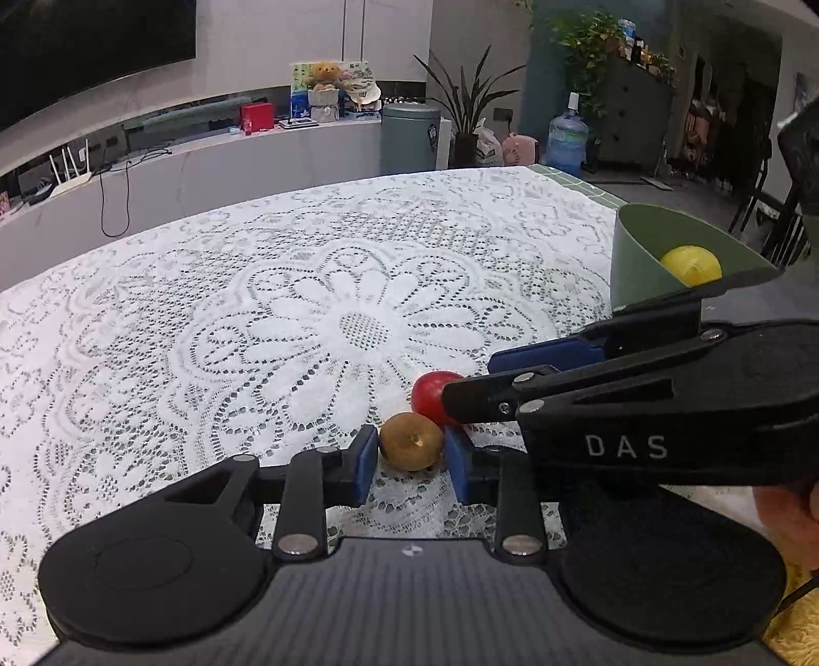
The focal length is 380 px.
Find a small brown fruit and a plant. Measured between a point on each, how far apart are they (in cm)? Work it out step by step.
Small brown fruit: at (410, 442), depth ≈ 15.0 cm
Plant: at (465, 102), depth ≈ 174.8 cm
Gap across the image ≈ 135.9 cm
Depth gap = 174.8 - 15.0 = 159.8 cm
Straight-line distance = √(gap across the image² + depth gap²) = √(135.9² + 159.8²) = 209.8 cm
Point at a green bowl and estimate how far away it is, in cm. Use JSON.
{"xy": [646, 232], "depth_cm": 26.1}
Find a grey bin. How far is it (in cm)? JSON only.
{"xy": [410, 128], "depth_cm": 139.6}
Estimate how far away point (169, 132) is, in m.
1.27
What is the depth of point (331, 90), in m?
1.45
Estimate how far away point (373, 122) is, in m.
1.51
